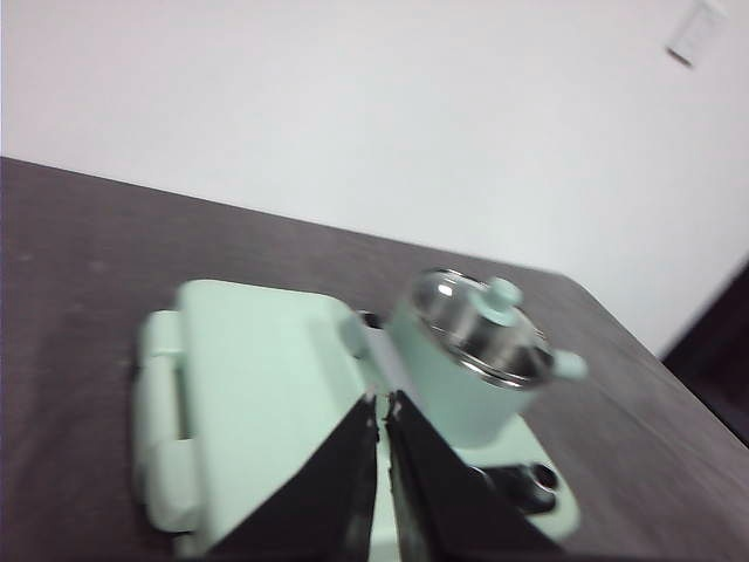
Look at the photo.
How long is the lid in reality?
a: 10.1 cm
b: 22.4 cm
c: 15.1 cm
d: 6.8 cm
c: 15.1 cm
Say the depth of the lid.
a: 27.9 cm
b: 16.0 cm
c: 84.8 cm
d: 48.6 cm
d: 48.6 cm
